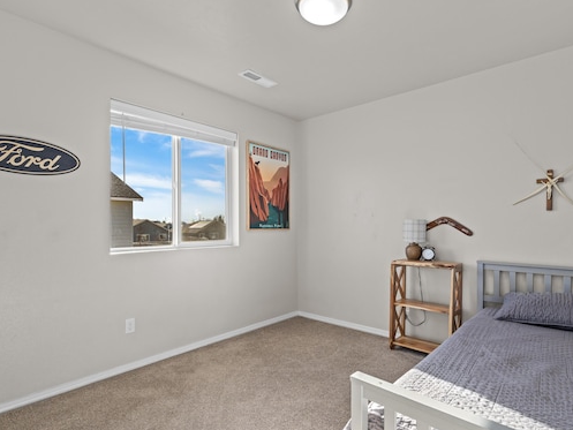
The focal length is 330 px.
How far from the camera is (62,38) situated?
2501mm

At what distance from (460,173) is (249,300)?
2.55 m

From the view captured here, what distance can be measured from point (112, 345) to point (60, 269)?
0.72 metres

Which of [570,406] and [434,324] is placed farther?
[434,324]

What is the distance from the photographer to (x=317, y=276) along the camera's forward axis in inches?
160

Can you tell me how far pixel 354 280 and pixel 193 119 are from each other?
2.41 metres

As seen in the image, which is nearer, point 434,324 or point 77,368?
point 77,368

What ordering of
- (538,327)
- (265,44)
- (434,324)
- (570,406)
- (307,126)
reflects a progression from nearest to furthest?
1. (570,406)
2. (538,327)
3. (265,44)
4. (434,324)
5. (307,126)

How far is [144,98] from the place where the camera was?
292 cm

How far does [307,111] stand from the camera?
3.93 meters

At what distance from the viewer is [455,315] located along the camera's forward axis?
273 centimetres

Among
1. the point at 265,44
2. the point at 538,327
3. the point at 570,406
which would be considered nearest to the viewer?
the point at 570,406

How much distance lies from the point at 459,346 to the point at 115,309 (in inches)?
99.1

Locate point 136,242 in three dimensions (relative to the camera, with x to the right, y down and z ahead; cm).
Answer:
(-129, 24, 296)

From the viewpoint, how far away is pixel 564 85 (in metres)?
2.39

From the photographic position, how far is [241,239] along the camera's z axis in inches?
143

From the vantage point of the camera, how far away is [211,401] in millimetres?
2222

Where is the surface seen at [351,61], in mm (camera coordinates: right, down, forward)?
(540, -1258, 2691)

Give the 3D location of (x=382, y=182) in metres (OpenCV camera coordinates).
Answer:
(1.05, -0.35, 3.49)

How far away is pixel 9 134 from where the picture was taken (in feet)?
7.50

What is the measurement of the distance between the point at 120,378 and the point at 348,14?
3087 millimetres

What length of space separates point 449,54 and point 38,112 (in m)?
3.04

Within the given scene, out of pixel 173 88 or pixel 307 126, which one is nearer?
pixel 173 88
